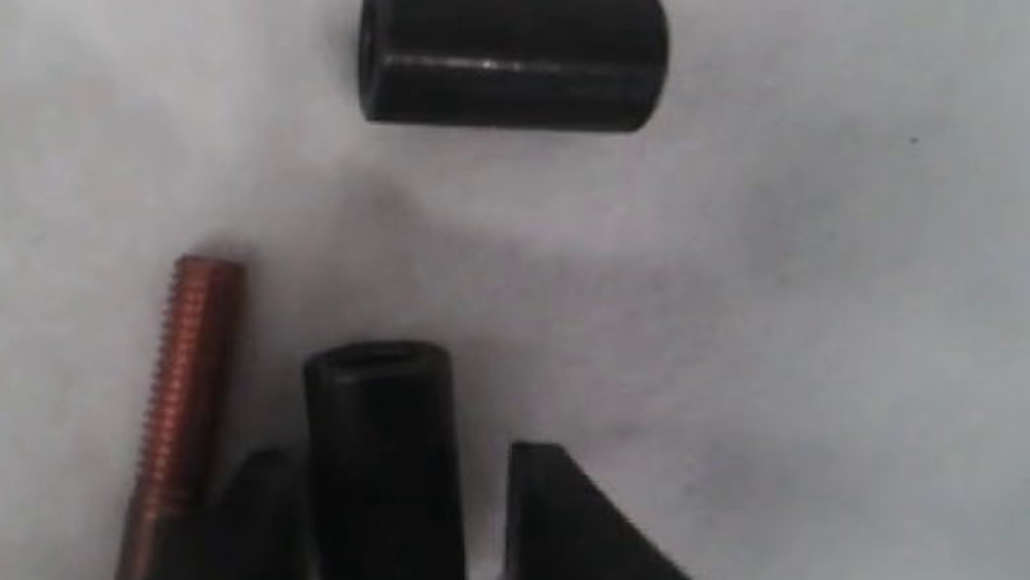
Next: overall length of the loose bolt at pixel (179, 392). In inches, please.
1.4
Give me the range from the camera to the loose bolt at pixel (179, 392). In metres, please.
0.114
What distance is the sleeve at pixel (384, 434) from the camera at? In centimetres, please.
10.8
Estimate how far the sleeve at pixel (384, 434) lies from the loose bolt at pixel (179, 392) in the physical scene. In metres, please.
0.025
